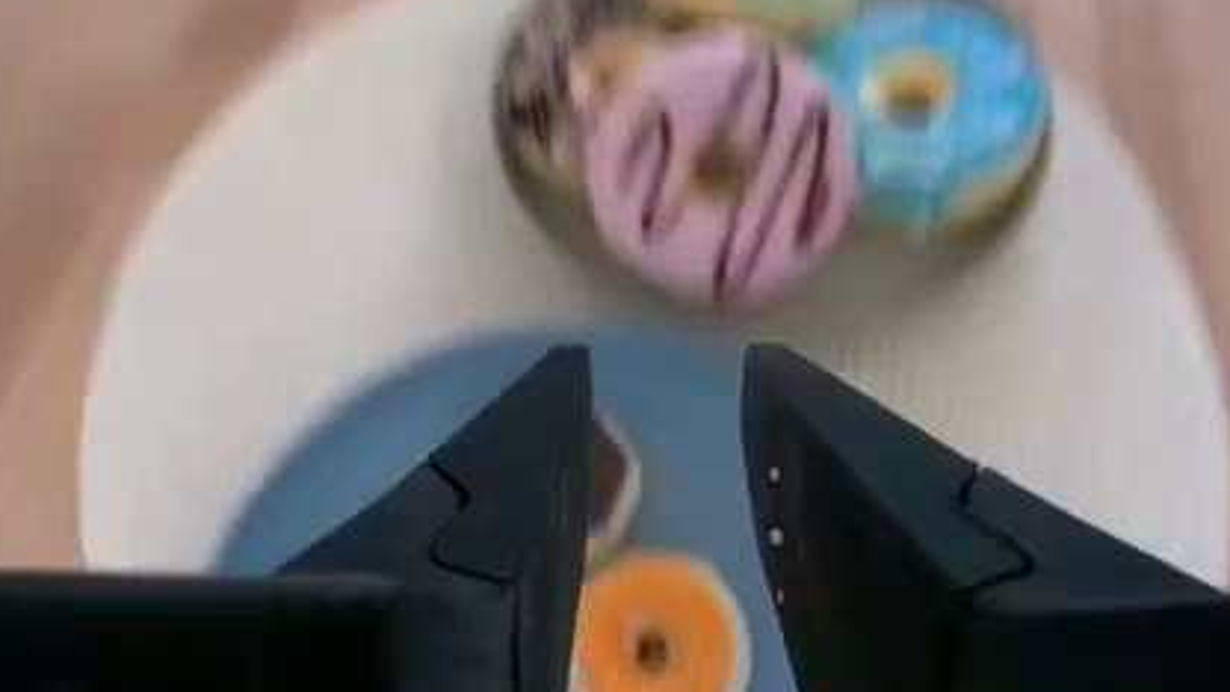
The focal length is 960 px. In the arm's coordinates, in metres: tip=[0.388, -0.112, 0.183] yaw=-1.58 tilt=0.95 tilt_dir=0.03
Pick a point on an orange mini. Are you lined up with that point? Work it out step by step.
Orange mini: pixel (657, 649)
Going straight down, the gripper lands at: (633, 667)
Error right in the picture ≈ 0.007 m
Error up in the picture ≈ 0.005 m
Picture right, in the arm's axes = (cos(yaw), sin(yaw)) = (cos(-1.58), sin(-1.58)) = (-0.009, -1.000)
Picture up, in the arm's axes = (-sin(yaw), cos(yaw)) = (1.000, -0.009)
Move = error right × picture right + error up × picture up = 0.007 × (-0.009, -1.000) + 0.005 × (1.000, -0.009) = (0.005, -0.007) m
Goal = tip + move = (0.388, -0.112) + (0.005, -0.007) = (0.393, -0.119) m
Length of the move = √(0.005² + (-0.007)²) = 0.009 m
Lined up (within 0.02 m)? 0.009 < 0.02, so yes
